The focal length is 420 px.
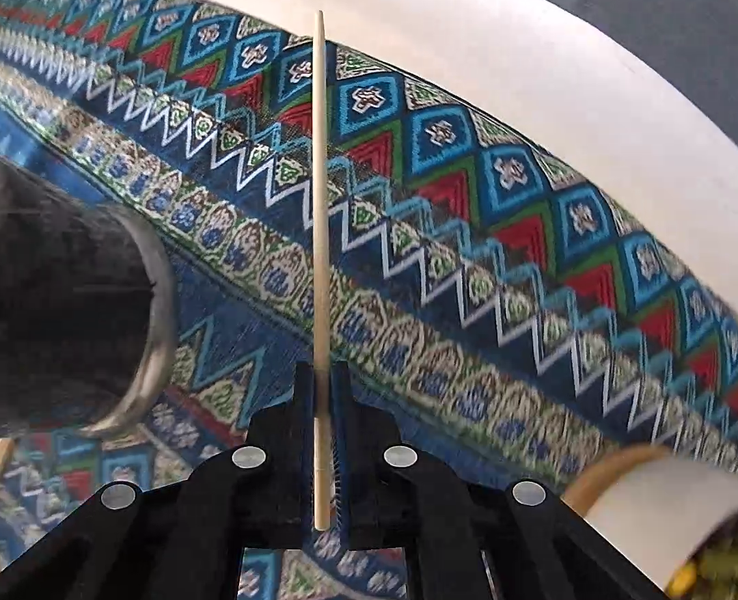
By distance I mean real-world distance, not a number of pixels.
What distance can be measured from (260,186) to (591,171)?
6.17 inches

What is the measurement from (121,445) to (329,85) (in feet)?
0.640

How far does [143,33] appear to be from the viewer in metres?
0.189

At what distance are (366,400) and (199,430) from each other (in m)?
0.071

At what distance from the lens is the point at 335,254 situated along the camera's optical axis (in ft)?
0.546

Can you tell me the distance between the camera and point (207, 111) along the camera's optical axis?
0.180 metres

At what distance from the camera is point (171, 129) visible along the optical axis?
18.0cm

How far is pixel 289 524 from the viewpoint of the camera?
0.219 feet

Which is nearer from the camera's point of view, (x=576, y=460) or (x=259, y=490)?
(x=259, y=490)

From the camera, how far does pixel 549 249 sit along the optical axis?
0.162 m

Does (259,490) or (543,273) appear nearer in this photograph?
(259,490)

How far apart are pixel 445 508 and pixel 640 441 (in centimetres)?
13.2

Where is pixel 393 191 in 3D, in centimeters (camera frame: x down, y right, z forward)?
(-4.4, 1.1, 16.9)

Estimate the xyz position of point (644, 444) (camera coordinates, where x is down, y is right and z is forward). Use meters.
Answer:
(0.063, 0.121, 0.145)

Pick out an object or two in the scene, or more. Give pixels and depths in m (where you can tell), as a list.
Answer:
- green plant (724,541)
- white round table (588,42): 0.172 m

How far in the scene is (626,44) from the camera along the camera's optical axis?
157 millimetres

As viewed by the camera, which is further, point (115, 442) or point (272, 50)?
point (272, 50)

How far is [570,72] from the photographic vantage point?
0.184 meters
